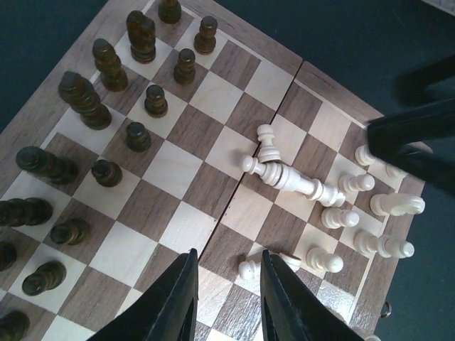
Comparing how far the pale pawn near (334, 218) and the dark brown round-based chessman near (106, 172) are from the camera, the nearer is the dark brown round-based chessman.
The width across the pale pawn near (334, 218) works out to 1.2 centimetres.
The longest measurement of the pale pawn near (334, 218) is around 2.7 centimetres.
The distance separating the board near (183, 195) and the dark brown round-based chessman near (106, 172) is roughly 5.2 centimetres.
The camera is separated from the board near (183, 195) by 18.6 centimetres.
